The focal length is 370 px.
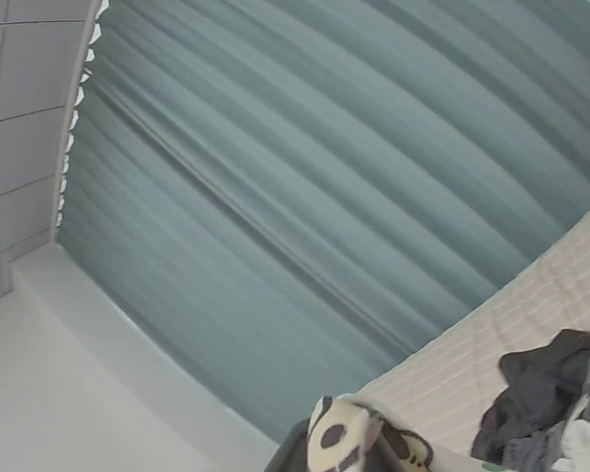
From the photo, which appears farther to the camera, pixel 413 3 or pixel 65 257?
pixel 65 257

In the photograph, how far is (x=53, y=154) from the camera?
2.424 meters

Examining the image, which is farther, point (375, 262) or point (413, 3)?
point (375, 262)

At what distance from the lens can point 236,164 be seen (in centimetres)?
185.7

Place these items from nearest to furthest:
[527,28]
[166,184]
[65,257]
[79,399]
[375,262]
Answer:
[527,28]
[375,262]
[166,184]
[79,399]
[65,257]

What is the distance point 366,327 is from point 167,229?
1.344 meters

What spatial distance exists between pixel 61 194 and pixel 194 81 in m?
1.754

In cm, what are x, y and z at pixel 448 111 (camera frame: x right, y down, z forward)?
(59.2, -48.4, 132.3)

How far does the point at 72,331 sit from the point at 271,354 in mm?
1658

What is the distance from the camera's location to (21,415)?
2292mm

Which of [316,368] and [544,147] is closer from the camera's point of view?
[544,147]

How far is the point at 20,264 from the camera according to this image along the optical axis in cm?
277.2

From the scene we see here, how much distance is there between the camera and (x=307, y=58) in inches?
58.25

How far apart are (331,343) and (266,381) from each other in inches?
28.06

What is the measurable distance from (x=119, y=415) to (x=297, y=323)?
69.41 inches

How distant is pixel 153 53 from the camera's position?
1.815 meters

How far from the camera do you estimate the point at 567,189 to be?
1220 millimetres

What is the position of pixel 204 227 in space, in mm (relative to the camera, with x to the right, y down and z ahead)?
(-527, -50, 2124)

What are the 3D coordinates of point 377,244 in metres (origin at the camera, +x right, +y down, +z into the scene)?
(0.384, 0.039, 1.688)

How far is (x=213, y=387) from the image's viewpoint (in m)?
2.808

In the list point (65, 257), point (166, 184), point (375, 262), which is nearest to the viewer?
point (375, 262)

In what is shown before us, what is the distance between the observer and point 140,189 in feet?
7.412

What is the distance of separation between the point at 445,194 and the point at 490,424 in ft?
3.288
